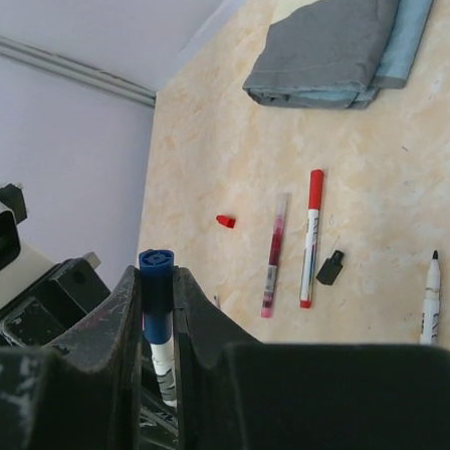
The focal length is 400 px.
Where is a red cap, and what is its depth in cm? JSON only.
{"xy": [316, 175], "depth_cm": 40.4}
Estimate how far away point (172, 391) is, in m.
0.17
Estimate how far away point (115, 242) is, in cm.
88.1
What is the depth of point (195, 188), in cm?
65.4
